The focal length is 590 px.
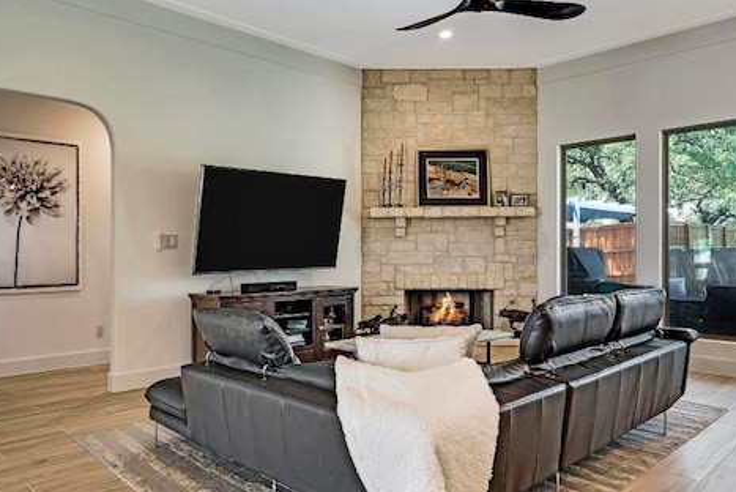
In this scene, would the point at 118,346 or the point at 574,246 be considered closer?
the point at 118,346

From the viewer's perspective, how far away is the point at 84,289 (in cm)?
583

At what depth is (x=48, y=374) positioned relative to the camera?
17.5ft

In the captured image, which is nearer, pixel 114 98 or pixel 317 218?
pixel 114 98

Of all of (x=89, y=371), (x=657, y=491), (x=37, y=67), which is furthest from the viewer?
(x=89, y=371)

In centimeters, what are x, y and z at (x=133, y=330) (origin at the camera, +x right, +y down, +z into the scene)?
(-194, 70, 485)

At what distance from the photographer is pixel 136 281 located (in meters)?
4.89

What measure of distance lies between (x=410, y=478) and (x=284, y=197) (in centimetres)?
404

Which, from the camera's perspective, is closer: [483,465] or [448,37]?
[483,465]

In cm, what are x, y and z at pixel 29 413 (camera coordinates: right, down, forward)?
(-237, 117, 411)

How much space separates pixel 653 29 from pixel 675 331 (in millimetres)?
3242

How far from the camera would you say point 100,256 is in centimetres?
594

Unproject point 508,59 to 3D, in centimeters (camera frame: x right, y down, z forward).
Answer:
(154, -205, 647)

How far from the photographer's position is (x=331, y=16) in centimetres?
526

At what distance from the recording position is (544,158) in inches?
266

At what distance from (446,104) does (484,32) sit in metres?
1.27

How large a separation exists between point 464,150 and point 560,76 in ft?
4.35

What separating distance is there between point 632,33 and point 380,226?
3222mm

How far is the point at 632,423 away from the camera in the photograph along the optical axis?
10.6ft

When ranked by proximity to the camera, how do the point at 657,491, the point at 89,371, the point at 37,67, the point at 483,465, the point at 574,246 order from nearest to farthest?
1. the point at 483,465
2. the point at 657,491
3. the point at 37,67
4. the point at 89,371
5. the point at 574,246

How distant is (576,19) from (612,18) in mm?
317

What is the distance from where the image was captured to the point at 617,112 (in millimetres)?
6153

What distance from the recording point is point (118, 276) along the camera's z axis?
188 inches
